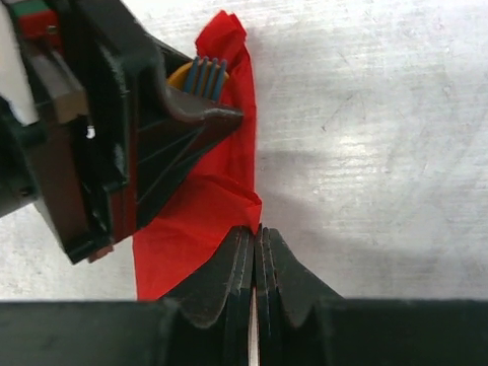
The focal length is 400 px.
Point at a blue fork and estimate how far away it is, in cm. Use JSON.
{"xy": [204, 80], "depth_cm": 18.2}
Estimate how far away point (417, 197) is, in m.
0.181
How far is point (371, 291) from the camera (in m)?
0.186
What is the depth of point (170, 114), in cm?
12.5
